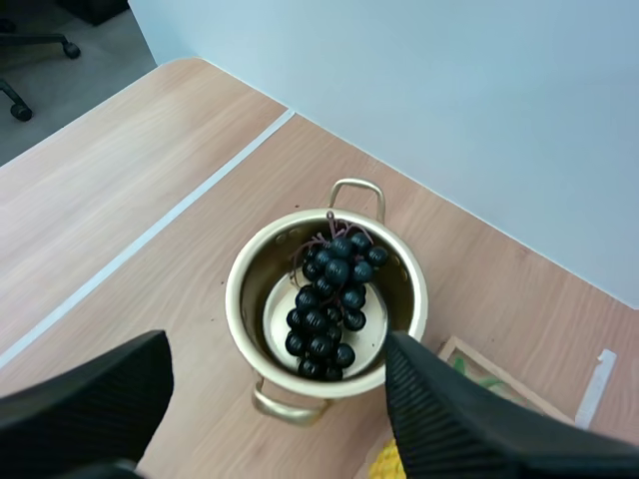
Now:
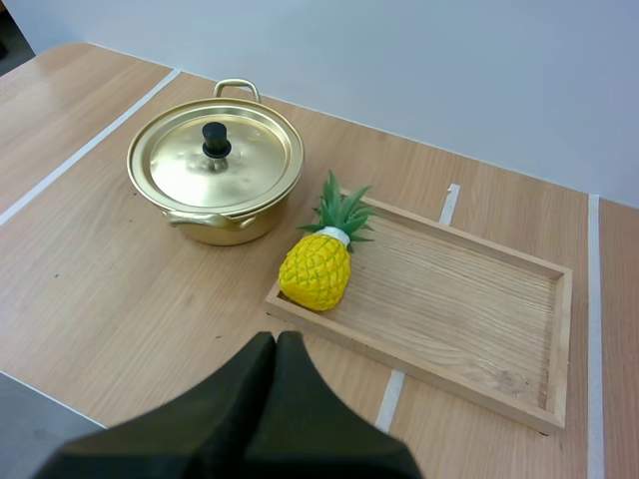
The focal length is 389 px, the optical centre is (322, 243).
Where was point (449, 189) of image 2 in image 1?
[601, 357]
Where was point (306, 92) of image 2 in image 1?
[437, 177]
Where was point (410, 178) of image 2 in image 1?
[550, 328]
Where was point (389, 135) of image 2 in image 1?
[532, 253]
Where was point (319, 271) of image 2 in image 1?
out of view
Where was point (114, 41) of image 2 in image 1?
[229, 65]
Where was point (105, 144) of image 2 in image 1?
[200, 204]
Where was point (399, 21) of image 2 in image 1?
[601, 151]
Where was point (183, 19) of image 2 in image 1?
[309, 66]
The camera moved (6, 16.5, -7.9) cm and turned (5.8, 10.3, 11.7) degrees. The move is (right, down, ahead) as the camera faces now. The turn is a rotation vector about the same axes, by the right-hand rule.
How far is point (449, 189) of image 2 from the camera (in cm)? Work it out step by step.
Same point in image 1: (601, 357)
Lens distortion: small
With the camera's turn undone = (601, 357) rotated by (-5.8, -10.3, -11.7) degrees = (531, 338)
Parallax in y = 338 − 189 = 149 px
Pixels from centre = 338 − 243 = 95 px
Depth = (focal length × move down − pixels from centre × move ahead) / parallax = (389 × 16.5 − 95 × (-7.9)) / 149 = (6418.5 − (-750.5)) / 149 = 7169 / 149 = 48.1 cm
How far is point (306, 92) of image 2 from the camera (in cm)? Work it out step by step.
Same point in image 1: (437, 177)
Lens distortion: small
With the camera's turn undone = (437, 177) rotated by (-5.8, -10.3, -11.7) degrees = (352, 204)
Parallax in y = 204 − 92 = 112 px
Pixels from centre = 204 − 243 = -39 px
Depth = (focal length × move down − pixels from centre × move ahead) / parallax = (389 × 16.5 − (-39) × (-7.9)) / 112 = (6418.5 − 308.1) / 112 = 6110.4 / 112 = 54.6 cm
